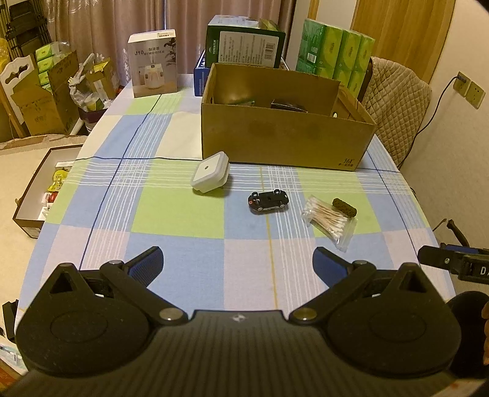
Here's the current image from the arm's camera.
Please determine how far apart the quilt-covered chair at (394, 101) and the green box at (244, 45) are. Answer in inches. 26 inches.
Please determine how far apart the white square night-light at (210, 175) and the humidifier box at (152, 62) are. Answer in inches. 16 inches.
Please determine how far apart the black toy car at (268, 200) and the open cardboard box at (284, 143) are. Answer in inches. 5 inches.
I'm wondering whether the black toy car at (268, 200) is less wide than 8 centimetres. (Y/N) Y.
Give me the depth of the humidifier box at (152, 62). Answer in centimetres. 52 centimetres.
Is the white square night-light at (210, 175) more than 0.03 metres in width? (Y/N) Y.
